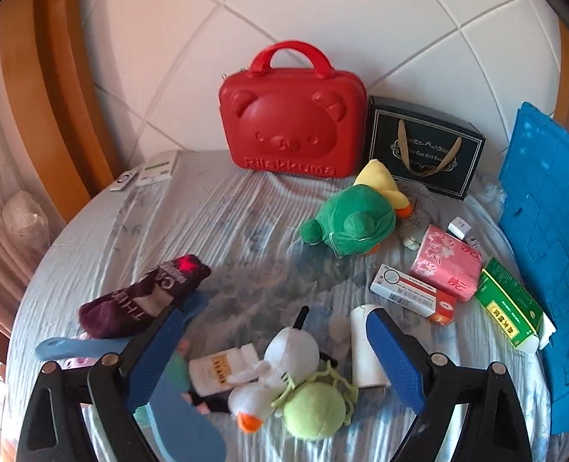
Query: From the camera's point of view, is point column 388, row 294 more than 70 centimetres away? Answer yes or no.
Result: No.
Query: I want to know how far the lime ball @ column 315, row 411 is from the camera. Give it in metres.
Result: 0.176 metres.
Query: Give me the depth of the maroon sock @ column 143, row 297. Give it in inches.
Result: 9.6 inches.
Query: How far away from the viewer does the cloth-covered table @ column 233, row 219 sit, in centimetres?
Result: 43.7 centimetres.
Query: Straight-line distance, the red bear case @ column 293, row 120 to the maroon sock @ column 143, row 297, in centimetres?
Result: 37.1 centimetres.
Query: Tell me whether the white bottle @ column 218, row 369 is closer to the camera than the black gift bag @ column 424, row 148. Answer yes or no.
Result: Yes.
